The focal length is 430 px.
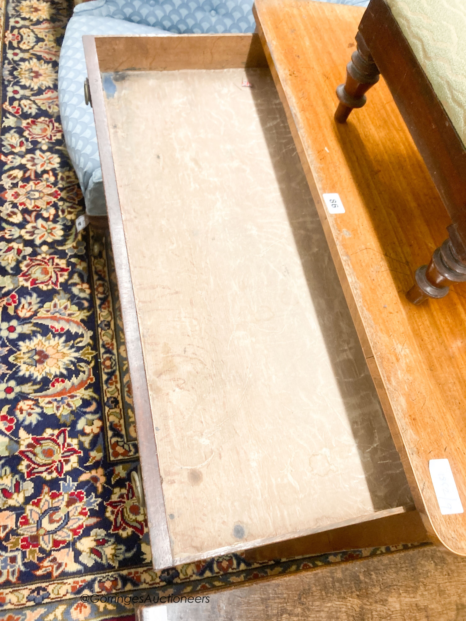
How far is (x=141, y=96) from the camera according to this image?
3.01ft

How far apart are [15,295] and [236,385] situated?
78cm

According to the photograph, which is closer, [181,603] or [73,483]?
[181,603]

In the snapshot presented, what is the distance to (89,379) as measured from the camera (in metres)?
1.12

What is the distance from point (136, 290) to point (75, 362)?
0.49 m

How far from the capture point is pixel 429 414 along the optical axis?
0.58 m

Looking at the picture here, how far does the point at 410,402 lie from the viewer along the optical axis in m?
0.58

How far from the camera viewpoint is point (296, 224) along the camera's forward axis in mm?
859

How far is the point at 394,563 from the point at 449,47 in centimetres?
78

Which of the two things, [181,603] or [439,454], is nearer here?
[439,454]

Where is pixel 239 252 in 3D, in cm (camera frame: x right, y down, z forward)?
(1, -11, 81)

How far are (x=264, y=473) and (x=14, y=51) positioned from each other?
1716 millimetres

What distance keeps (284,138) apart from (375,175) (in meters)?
0.27

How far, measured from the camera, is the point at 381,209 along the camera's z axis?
2.34 feet

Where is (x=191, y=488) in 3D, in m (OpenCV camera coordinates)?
(-0.06, 0.26, 0.63)

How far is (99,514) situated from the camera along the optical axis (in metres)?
1.00

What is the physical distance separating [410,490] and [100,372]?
2.55 ft

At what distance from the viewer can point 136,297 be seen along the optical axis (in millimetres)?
735

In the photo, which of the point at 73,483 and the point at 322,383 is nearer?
the point at 322,383

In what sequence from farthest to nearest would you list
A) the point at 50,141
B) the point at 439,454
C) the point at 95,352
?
1. the point at 50,141
2. the point at 95,352
3. the point at 439,454

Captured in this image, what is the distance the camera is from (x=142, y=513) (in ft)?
3.33

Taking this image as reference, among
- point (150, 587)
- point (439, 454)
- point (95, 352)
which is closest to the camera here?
point (439, 454)

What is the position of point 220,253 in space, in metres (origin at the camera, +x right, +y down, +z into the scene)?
(-0.02, -0.11, 0.80)
